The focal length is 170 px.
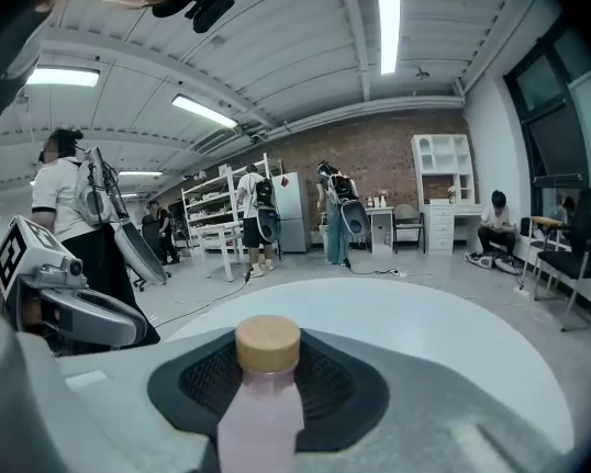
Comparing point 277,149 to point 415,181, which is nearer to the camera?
point 415,181

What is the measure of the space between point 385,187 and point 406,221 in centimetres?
72.8

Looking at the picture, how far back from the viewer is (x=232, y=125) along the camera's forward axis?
2.549 m

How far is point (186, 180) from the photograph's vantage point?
4.499m

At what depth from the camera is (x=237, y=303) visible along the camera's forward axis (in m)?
0.303

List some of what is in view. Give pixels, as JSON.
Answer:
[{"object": "light wooden-looking cap", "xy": [268, 345]}, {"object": "pale pink bottle", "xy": [259, 410]}]

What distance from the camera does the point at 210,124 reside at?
2821 millimetres

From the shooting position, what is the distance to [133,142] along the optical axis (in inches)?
83.43

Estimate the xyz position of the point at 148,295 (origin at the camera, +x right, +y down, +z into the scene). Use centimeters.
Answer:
(-205.7, 82.8, 173.2)

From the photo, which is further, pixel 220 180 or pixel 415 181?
pixel 220 180

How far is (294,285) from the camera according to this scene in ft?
1.175

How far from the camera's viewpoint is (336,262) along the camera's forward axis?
92.81 inches

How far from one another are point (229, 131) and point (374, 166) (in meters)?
2.936

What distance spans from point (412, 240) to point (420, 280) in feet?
5.103

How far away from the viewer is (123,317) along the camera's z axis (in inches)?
3.46

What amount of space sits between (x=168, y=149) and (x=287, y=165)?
119.00 inches

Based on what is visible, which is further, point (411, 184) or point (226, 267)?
point (411, 184)

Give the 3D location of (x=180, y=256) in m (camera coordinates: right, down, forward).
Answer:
(-3.343, 0.551, 4.159)
